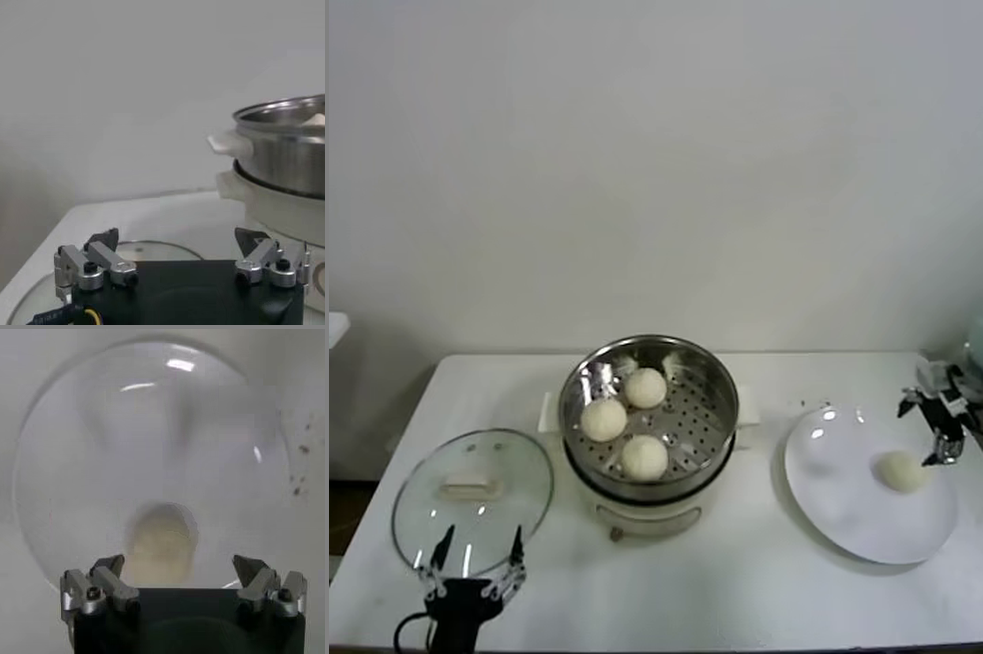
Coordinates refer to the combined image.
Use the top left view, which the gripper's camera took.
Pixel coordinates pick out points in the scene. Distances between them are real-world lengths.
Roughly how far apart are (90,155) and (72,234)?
0.689 feet

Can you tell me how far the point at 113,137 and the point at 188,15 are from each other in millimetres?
321

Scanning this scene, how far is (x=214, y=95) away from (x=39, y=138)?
1.444 ft

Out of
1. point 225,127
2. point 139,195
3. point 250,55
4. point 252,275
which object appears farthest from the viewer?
point 139,195

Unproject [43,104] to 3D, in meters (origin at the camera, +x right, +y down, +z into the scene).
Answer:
(-0.285, -0.141, 0.695)

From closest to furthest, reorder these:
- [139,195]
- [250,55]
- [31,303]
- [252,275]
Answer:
[252,275]
[31,303]
[250,55]
[139,195]

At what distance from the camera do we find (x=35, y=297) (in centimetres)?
41.9

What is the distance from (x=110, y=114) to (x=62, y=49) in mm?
179

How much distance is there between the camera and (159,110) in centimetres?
68.6

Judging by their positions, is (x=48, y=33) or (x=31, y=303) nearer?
(x=31, y=303)

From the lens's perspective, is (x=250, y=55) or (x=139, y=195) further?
(x=139, y=195)

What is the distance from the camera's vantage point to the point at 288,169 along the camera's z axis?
296mm

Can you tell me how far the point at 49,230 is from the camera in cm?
79.1

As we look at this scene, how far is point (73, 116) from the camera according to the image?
0.700m

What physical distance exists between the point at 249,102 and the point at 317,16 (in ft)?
0.726

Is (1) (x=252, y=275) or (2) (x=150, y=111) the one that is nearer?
(1) (x=252, y=275)

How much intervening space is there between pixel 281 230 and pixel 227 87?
413 mm

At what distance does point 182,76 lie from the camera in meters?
0.660

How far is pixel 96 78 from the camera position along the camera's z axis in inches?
26.47

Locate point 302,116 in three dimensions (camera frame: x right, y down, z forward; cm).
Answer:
(22.8, -7.6, 47.2)

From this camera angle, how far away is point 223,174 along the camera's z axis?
423mm

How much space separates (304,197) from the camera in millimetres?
288

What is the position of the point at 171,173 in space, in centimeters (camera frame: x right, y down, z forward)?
(2.1, 2.7, 72.7)
